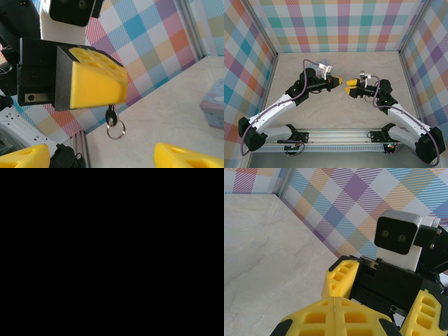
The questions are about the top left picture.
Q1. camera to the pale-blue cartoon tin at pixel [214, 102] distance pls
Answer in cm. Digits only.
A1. 38.1

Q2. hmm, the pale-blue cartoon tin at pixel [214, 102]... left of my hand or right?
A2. right

